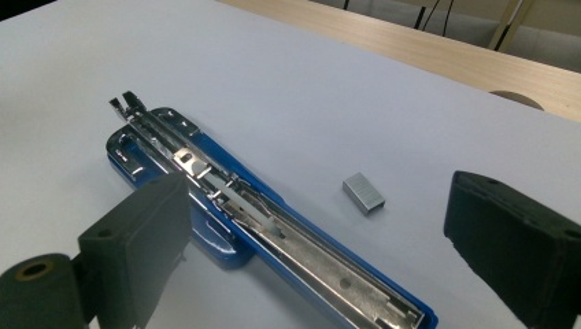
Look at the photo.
the depth at pixel (244, 43)? No need to be exact.

300 mm

whats closer to the camera pixel (245, 61) or pixel (130, 124)

pixel (130, 124)

Would you say the stapler at pixel (226, 240) is behind pixel (343, 110), depth-wise, from the camera's view? Yes or no?

no

